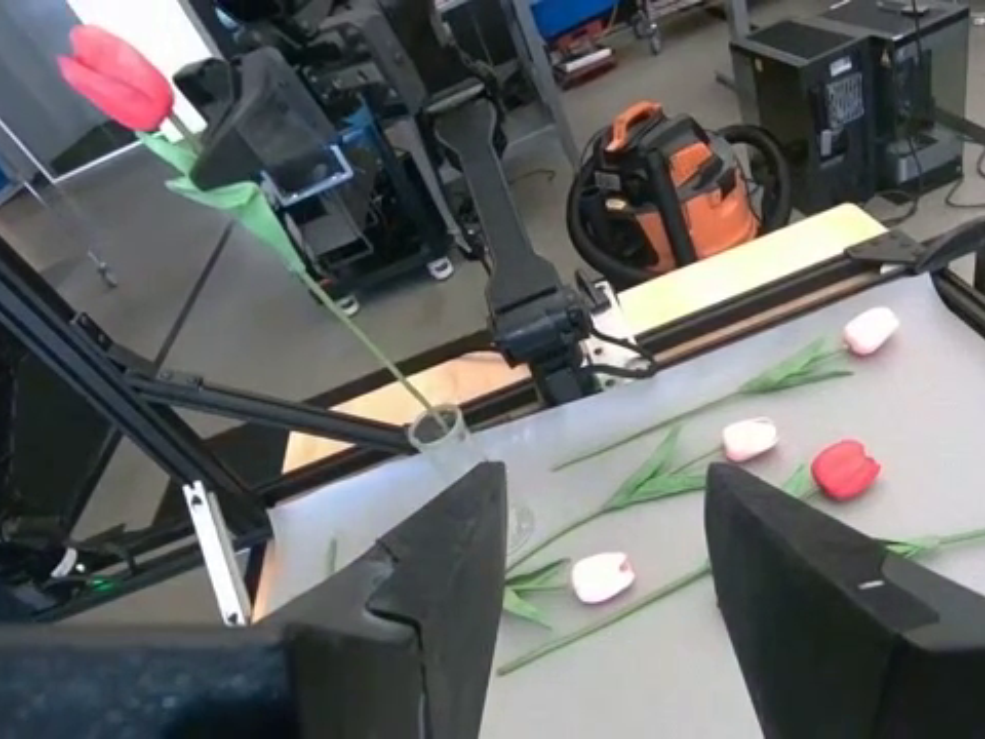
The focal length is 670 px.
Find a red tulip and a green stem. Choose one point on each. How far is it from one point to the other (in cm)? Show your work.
Red tulip: pixel (109, 72), depth ≈ 31.6 cm
Green stem: pixel (538, 653), depth ≈ 49.9 cm
Difference in the image plane ≈ 40.9 cm
Depth difference = 49.9 − 31.6 = 18.3 cm
Straight-line distance = √(difference in the image plane² + depth difference²) = √(40.9² + 18.3²) = 44.8 cm
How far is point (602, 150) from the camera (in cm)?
183.7
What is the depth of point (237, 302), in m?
3.211
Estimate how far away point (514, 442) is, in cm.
67.1
